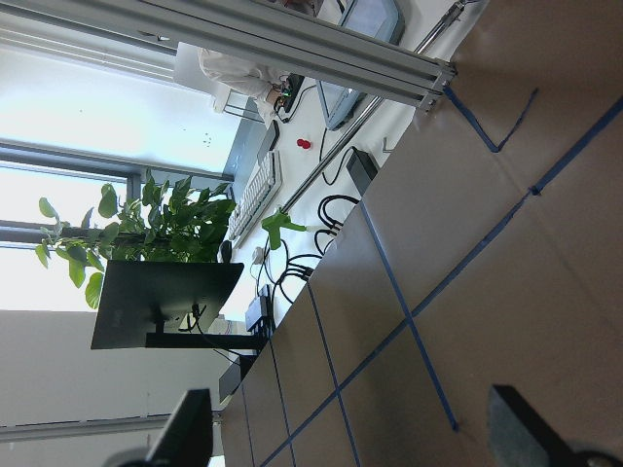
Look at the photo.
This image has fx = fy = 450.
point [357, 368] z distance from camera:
750mm
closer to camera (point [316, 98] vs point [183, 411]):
point [183, 411]
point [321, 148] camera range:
1089mm
